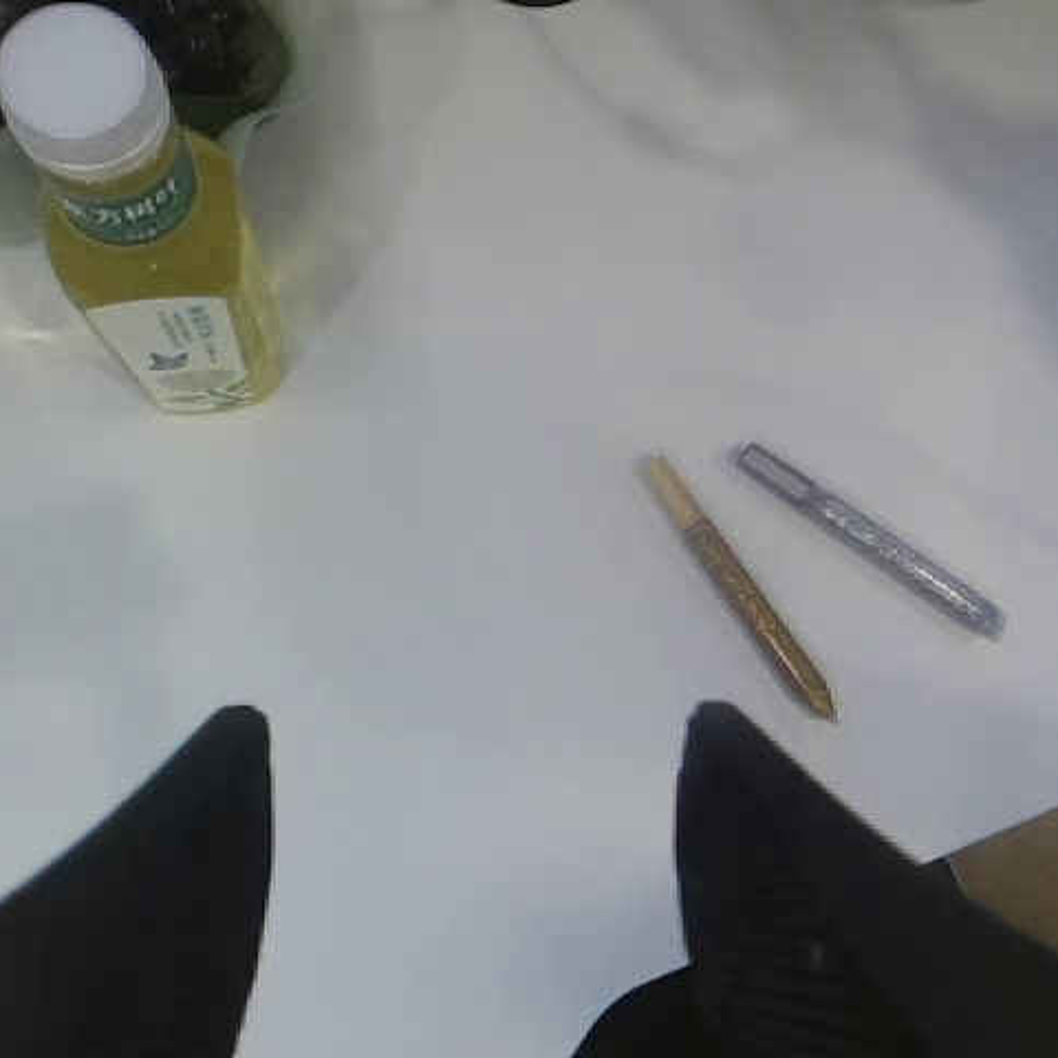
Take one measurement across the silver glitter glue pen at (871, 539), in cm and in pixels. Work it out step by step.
Actual size ≈ 13.0 cm
Edges: (741, 449), (1002, 631)
Apparent size = √((1002 − 741)² + (631 − 449)²) = 318 px
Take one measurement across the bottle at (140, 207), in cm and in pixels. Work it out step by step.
Actual size ≈ 6.0 cm
Edges: (46, 238), (235, 177)
Apparent size = √((235 − 46)² + (238 − 177)²) = 199 px
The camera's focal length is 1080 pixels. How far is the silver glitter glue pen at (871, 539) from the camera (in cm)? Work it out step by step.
Depth = focal length × actual size / apparent size = 1080 × 13.0 / 318 = 44.2 cm
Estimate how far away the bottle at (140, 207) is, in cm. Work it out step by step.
Depth = focal length × actual size / apparent size = 1080 × 6.0 / 199 = 32.6 cm
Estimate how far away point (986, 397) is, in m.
0.484
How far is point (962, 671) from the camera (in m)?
0.458
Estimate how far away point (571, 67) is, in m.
0.508
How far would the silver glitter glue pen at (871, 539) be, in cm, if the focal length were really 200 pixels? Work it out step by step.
Depth = focal length × actual size / apparent size = 200 × 13.0 / 318 = 8.2 cm
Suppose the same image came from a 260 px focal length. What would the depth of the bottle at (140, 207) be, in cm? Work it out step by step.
Depth = focal length × actual size / apparent size = 260 × 6.0 / 199 = 7.8 cm
